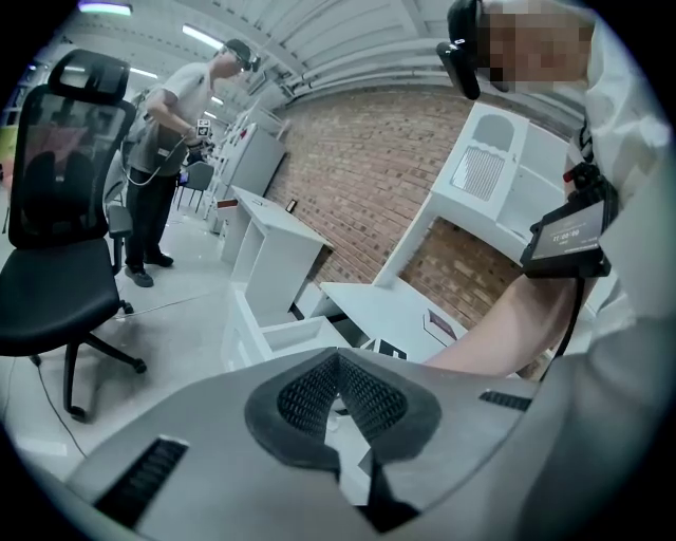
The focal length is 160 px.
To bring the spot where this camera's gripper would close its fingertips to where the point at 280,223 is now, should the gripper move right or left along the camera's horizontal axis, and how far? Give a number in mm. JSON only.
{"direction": "left", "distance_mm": 357}

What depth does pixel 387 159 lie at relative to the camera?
1051 millimetres

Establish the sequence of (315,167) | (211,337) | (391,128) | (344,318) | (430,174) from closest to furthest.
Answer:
(344,318), (211,337), (430,174), (391,128), (315,167)

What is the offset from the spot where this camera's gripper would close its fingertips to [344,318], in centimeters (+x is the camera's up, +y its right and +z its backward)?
(-16.9, 3.7, -58.3)

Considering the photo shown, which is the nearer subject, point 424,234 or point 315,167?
point 424,234

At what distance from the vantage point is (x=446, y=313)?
0.77 meters

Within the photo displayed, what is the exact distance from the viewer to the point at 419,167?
0.91 metres

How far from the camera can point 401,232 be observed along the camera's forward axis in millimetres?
971

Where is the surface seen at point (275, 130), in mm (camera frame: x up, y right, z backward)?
(2200, -945, -1968)

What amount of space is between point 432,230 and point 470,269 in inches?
12.21

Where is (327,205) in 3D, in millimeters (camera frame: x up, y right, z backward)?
(560, -61, -1346)

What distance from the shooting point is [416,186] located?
3.023 ft

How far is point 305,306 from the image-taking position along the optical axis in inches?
53.04

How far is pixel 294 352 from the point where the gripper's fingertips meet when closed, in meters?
0.39

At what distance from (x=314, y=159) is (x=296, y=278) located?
1308 mm

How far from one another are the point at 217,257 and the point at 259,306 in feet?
2.87

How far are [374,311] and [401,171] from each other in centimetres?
102.4

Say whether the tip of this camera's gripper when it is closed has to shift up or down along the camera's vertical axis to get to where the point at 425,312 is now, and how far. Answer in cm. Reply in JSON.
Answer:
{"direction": "down", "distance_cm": 17.1}

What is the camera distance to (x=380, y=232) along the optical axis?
1.05m

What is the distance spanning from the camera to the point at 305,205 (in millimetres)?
1513

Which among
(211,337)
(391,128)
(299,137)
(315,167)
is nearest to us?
(211,337)

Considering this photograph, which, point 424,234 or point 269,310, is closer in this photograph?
point 424,234

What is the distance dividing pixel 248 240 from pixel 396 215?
1070 millimetres

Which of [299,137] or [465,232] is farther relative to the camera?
[299,137]

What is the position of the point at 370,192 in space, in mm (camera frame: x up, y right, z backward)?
(575, 267, -1120)

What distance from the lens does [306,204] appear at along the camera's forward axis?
150.9cm

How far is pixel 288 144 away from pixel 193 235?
1.76 m
